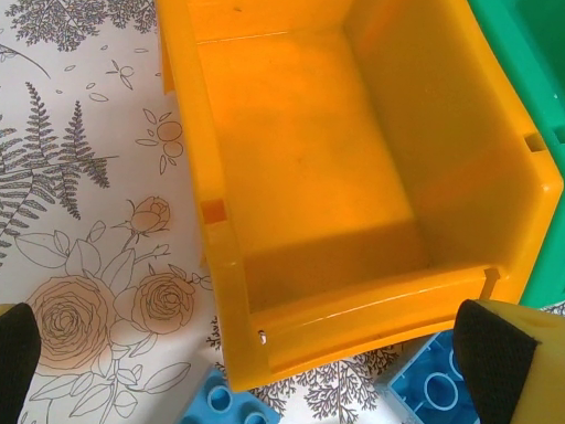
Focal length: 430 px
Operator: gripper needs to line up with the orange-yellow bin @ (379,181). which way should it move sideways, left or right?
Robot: Right.
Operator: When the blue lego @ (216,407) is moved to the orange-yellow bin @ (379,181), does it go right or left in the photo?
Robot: Right.
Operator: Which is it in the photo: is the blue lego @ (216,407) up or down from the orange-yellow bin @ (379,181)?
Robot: Down.
